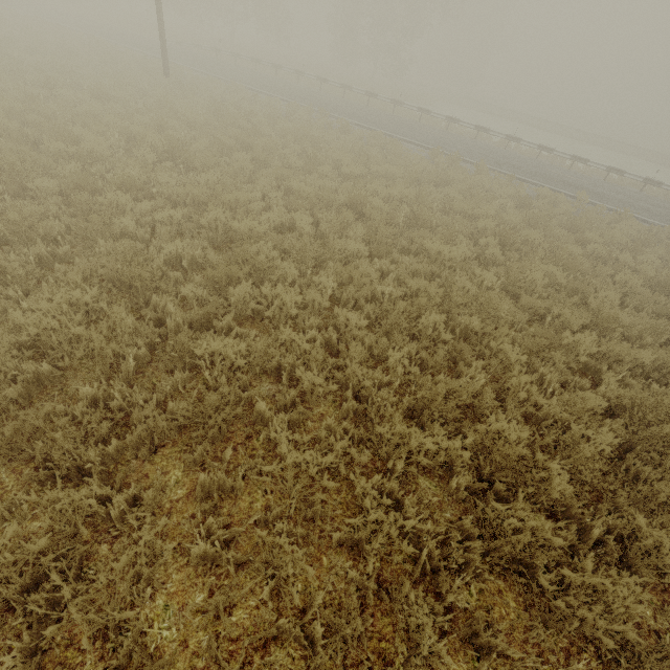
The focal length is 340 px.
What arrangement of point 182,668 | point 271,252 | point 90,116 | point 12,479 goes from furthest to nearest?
point 90,116, point 271,252, point 12,479, point 182,668

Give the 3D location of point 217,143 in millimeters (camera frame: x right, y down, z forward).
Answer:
(-3395, -5507, 9656)

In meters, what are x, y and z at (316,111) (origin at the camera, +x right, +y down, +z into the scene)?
(-1.01, -12.31, 18.45)

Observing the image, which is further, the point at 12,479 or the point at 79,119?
the point at 79,119

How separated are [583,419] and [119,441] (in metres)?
5.66

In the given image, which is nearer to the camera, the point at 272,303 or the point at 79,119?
the point at 272,303

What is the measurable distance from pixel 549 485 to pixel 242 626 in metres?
3.31

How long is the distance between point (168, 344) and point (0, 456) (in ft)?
5.36

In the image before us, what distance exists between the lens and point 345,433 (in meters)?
4.02

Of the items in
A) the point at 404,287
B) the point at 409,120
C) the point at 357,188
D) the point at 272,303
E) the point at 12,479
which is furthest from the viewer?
the point at 409,120

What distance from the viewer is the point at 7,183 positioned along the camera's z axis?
596 cm

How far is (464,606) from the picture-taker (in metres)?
2.90

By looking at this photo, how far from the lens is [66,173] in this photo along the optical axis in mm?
6848

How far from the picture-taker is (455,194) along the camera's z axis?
1075 centimetres

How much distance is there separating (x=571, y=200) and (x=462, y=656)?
17094mm

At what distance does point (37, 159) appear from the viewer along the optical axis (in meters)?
6.63

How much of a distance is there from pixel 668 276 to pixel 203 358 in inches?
442

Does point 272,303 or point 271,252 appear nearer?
point 272,303

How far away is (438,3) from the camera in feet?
110

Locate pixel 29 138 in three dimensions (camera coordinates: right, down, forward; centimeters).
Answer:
(-691, -444, 758)
